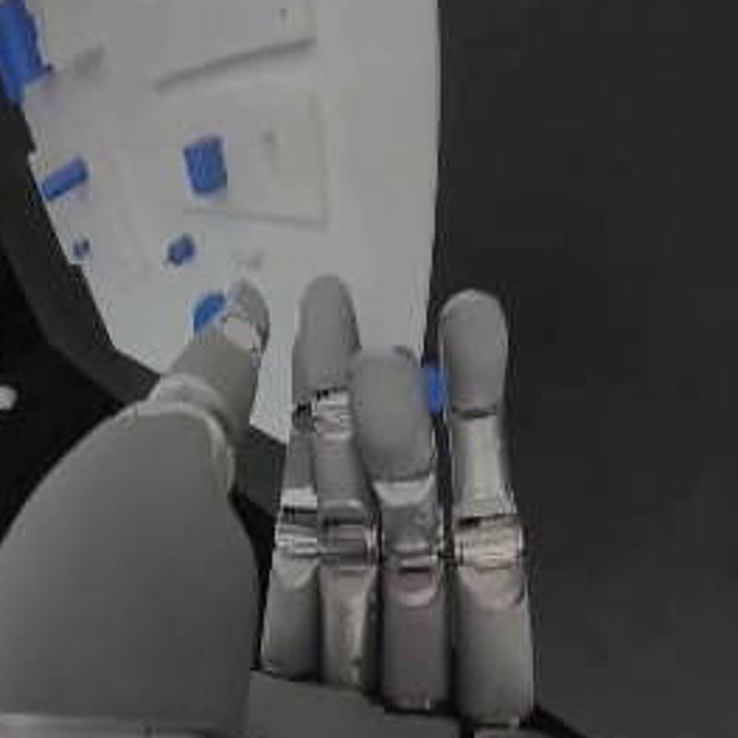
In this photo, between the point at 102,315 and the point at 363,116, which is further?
the point at 102,315

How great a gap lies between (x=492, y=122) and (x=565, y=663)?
31.4 cm

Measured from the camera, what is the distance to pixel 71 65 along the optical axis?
197 mm

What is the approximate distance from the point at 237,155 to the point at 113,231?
17.5cm

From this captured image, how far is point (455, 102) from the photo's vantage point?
14.3 centimetres

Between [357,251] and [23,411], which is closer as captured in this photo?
[357,251]

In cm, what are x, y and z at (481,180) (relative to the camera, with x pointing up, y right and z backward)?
(6.2, 4.8, -15.4)

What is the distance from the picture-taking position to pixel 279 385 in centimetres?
27.2

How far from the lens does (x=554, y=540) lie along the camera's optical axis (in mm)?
222

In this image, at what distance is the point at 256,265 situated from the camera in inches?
8.83

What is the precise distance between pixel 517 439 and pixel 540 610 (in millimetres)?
132

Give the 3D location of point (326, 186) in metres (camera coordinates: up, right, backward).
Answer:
(0.071, -0.017, -0.180)

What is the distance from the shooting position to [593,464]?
18.7cm

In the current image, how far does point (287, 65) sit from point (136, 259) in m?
0.212

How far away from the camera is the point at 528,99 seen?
0.130 m

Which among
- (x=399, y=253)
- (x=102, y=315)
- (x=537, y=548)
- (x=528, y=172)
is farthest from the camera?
(x=102, y=315)

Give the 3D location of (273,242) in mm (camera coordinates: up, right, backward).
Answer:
(59, -52, -212)

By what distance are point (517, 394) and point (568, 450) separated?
3.7 cm

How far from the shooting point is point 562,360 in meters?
0.172

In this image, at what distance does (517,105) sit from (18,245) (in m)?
0.698

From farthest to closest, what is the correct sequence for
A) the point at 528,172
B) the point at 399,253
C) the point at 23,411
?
the point at 23,411, the point at 399,253, the point at 528,172

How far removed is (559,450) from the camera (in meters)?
0.194
